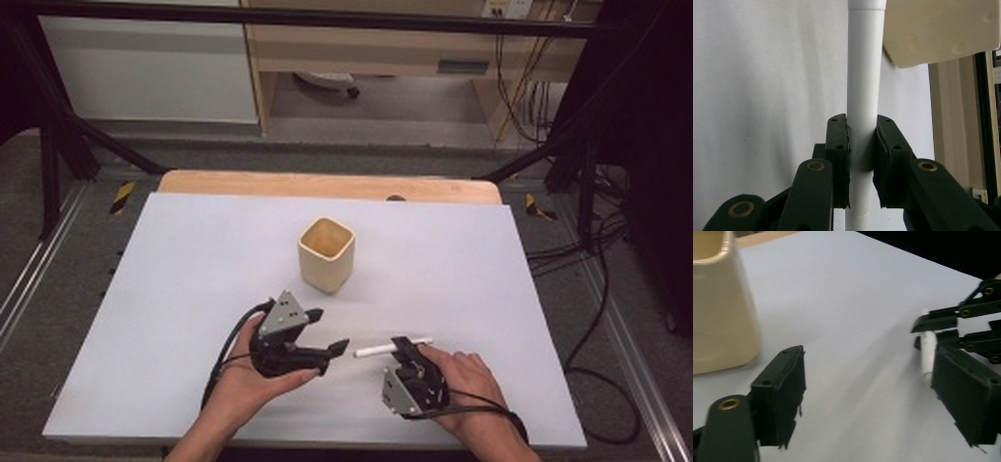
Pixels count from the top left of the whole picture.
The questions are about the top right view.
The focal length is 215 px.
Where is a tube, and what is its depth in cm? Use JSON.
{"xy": [864, 89], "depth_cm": 8.3}
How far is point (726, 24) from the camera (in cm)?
10.0
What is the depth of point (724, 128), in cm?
9.6
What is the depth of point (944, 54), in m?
0.22
